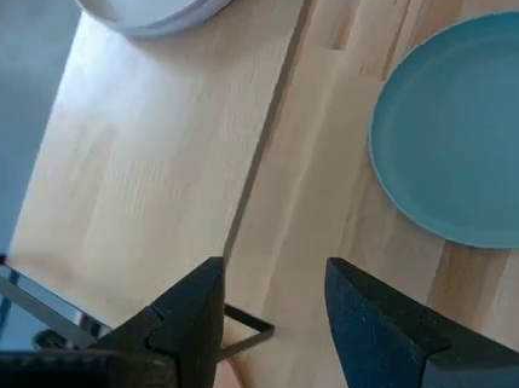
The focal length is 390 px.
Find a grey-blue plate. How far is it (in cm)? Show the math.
Pixel: (499, 135)
Endpoints: (499, 13), (499, 247)
Span in pixels = 247 − 13 = 234 px
Actual span ≈ 18.6 cm
Depth = focal length × actual span / span in pixels = 390 × 18.6 / 234 = 31.0 cm
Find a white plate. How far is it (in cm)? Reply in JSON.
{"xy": [143, 11], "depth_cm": 27.2}
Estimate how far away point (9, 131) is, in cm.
184.5
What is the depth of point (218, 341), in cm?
9.2
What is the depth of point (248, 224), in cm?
40.1
